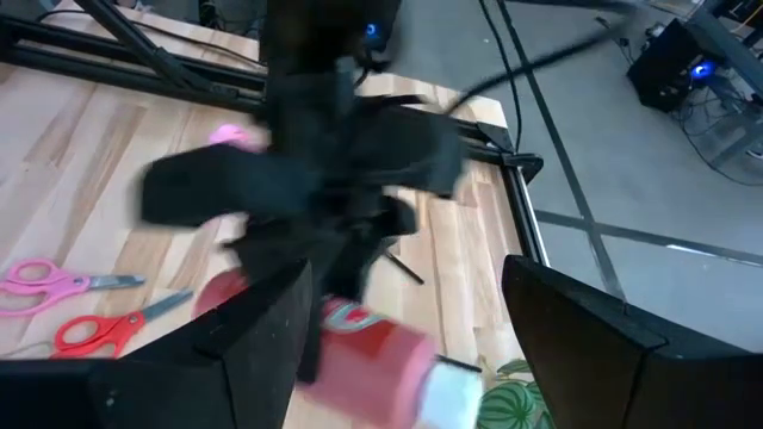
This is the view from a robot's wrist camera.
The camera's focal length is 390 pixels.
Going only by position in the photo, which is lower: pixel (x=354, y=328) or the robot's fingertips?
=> pixel (x=354, y=328)
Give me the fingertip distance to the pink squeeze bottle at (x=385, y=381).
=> 8.6 centimeters
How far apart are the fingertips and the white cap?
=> 9.1 centimeters
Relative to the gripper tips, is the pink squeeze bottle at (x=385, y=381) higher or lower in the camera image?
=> lower
